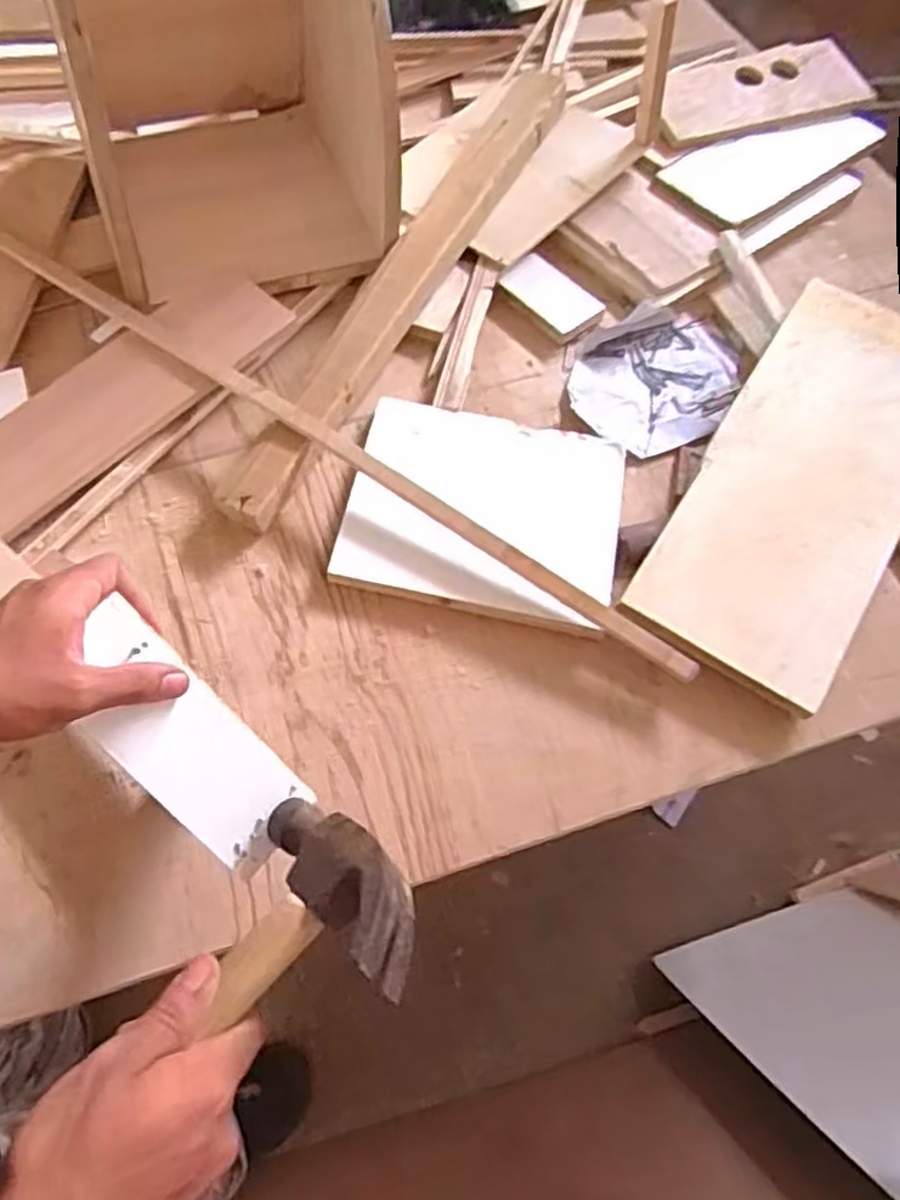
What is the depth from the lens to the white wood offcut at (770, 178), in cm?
92.7
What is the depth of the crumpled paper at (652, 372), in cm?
79.6
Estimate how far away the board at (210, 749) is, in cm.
43.9
